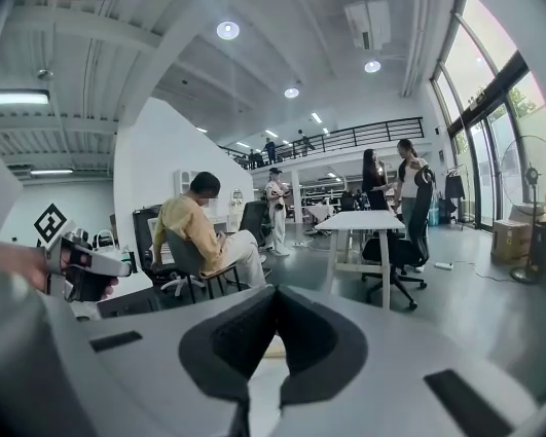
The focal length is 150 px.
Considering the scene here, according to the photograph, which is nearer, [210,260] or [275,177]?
[210,260]

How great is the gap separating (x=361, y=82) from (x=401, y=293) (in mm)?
6316

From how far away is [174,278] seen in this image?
1791 millimetres

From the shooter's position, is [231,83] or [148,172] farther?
[231,83]

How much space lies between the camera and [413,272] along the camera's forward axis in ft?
4.149

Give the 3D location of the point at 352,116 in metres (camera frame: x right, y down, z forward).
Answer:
(2.952, -3.775, 4.701)

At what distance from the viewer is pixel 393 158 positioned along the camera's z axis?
4379 millimetres

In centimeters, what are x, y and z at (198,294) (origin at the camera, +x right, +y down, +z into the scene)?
(-81.2, 84.2, 153.0)

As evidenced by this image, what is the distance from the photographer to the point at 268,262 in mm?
2420

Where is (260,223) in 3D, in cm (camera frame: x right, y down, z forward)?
(-16.3, 6.9, 203.5)

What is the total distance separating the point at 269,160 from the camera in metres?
6.324

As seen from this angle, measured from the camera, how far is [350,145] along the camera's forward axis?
5007mm

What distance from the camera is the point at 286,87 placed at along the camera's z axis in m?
4.427

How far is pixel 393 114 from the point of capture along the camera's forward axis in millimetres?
3932

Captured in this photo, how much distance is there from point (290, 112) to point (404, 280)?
6266 millimetres

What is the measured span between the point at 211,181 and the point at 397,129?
627.3cm

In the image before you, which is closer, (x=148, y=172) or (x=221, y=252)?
(x=221, y=252)

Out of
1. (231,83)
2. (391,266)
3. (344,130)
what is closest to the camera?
(391,266)

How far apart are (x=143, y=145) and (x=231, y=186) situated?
101.82 inches

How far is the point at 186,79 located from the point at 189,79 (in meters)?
0.109

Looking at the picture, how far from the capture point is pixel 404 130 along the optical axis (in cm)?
380.4

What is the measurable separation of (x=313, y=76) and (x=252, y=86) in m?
2.138

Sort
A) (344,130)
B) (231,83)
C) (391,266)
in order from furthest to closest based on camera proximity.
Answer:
(344,130) > (231,83) > (391,266)
